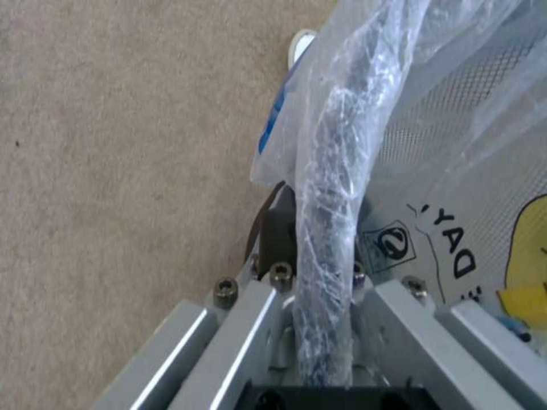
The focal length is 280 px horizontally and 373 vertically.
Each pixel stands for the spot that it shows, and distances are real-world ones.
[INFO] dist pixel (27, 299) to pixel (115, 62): 24.3 cm
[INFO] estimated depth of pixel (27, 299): 31.8 cm
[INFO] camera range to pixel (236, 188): 40.8 cm
